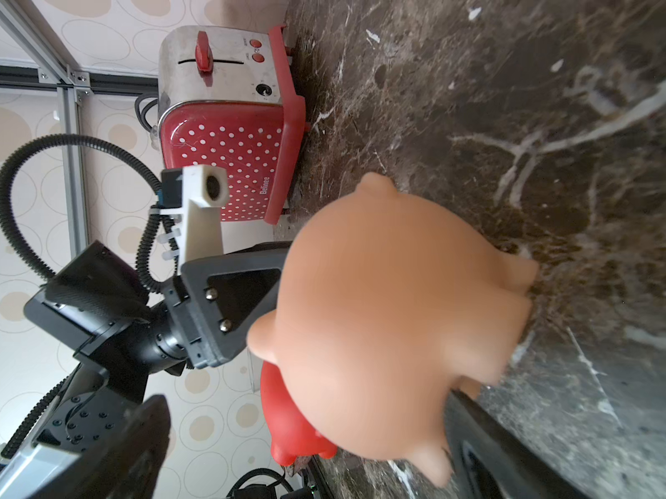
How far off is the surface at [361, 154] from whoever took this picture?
10.5 inches.
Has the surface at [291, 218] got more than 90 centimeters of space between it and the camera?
No.
